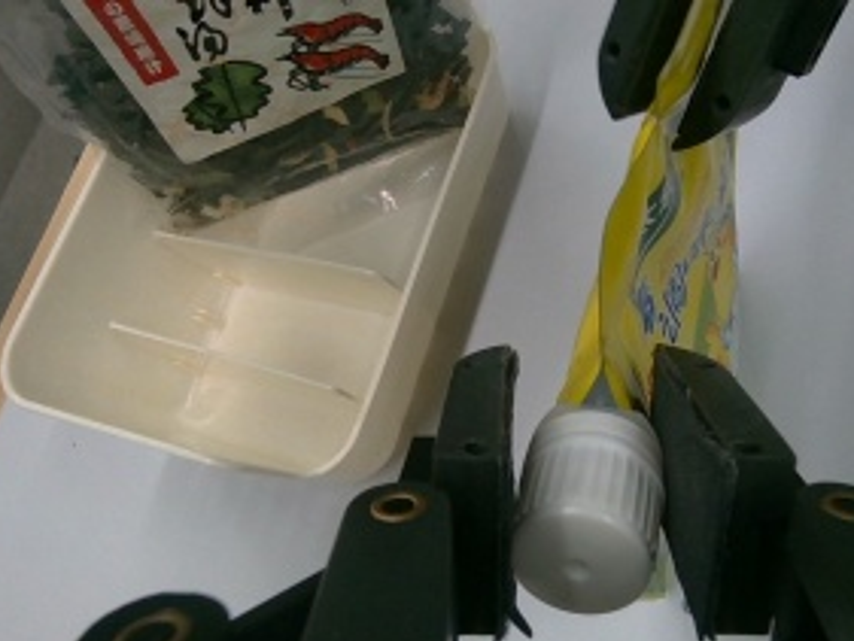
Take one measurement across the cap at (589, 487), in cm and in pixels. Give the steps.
True span ≈ 2.7 cm
Endpoints: (589, 408), (589, 612)
Span in the image = 612 − 408 = 204 px
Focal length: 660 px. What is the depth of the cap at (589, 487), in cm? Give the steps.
Distance from the camera = focal length × true span / span in the image = 660 × 2.7 / 204 = 8.7 cm
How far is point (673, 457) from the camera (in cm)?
9.1
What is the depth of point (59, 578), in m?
0.33
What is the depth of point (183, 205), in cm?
30.1
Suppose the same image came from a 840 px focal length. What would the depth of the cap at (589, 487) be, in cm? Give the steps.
Distance from the camera = focal length × true span / span in the image = 840 × 2.7 / 204 = 11.1 cm
